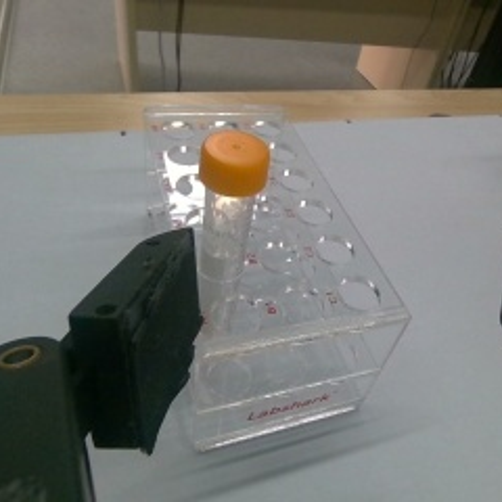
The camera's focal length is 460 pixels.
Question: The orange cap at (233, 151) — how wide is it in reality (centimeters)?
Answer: 2.0 cm

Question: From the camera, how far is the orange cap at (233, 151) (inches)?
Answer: 5.3 in

